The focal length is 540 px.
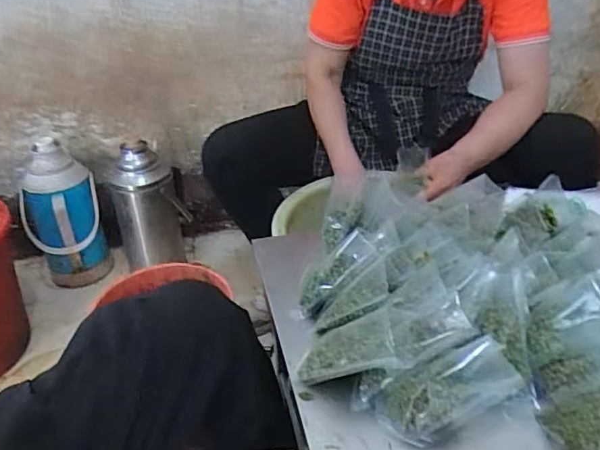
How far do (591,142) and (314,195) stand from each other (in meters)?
0.495

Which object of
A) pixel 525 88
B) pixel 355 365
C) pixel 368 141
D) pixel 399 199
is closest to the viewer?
pixel 355 365

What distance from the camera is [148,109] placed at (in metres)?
1.279

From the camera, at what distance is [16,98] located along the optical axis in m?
1.228

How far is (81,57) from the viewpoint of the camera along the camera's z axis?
1177 mm

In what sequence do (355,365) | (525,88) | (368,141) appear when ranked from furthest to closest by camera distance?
(368,141), (525,88), (355,365)

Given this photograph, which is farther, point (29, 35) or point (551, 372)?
point (29, 35)

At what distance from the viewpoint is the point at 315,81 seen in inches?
51.42

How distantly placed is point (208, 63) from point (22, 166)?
0.508 metres

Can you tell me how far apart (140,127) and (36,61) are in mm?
264

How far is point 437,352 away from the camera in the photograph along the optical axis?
1.635 ft

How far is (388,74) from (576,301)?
2.351 ft

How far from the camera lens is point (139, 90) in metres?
1.238

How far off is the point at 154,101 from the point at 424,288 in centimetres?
91.8

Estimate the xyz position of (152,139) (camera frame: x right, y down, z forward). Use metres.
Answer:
(-0.369, -0.213, 1.340)

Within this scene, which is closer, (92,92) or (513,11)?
(513,11)

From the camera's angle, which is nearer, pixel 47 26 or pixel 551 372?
pixel 551 372

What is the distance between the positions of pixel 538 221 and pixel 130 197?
2.778 ft

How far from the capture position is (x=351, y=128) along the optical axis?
1137 mm

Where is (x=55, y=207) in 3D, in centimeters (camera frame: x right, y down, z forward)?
(-54.8, -4.0, 119.9)

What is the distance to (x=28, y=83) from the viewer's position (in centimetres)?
121.3

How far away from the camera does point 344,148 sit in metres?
1.361

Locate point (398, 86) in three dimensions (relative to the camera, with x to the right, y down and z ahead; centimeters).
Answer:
(21.0, -29.4, 115.0)
